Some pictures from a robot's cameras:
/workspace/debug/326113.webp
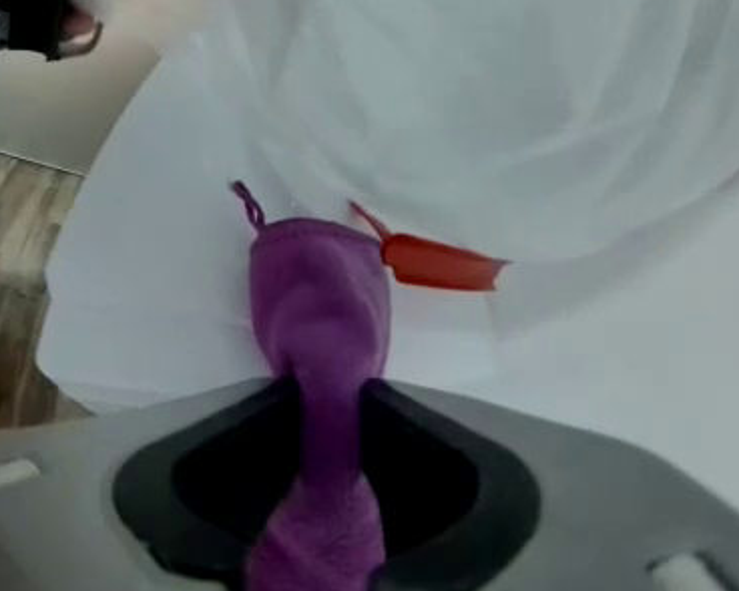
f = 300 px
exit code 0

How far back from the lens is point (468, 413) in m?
0.084 meters
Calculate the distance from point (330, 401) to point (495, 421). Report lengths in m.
0.053 meters
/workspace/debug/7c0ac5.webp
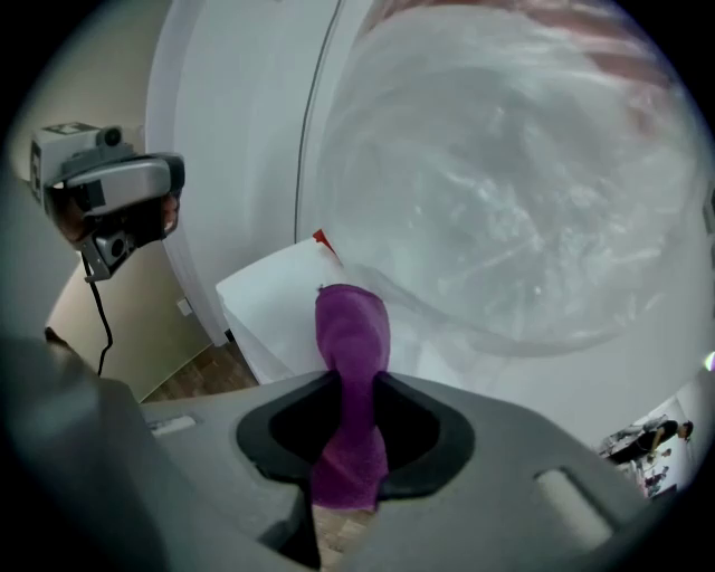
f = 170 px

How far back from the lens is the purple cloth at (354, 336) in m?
0.109 meters
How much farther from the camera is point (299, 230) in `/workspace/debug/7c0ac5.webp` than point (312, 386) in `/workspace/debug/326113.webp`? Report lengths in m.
0.321 meters
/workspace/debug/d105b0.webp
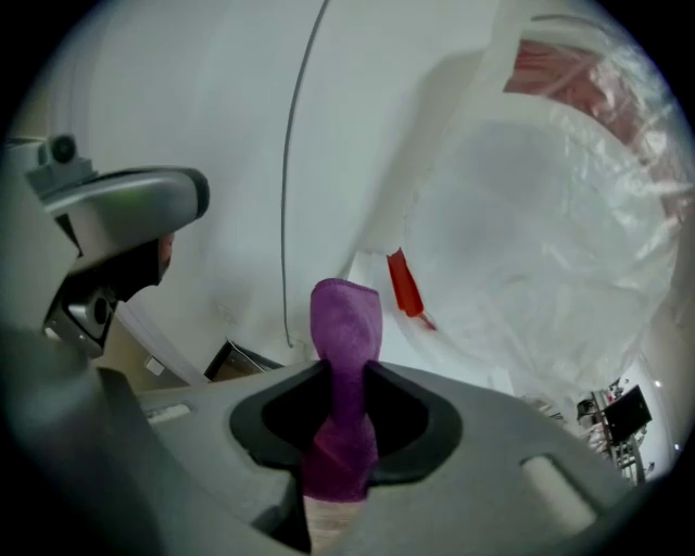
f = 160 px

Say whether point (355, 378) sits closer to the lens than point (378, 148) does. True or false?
true
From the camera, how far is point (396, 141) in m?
0.193 meters
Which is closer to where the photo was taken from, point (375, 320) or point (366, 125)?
point (375, 320)
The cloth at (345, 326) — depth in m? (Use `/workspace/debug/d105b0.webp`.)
0.109 meters
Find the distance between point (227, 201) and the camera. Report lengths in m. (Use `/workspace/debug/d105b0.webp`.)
0.285 meters
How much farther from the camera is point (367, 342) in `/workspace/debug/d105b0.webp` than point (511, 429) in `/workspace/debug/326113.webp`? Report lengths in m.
0.034 meters
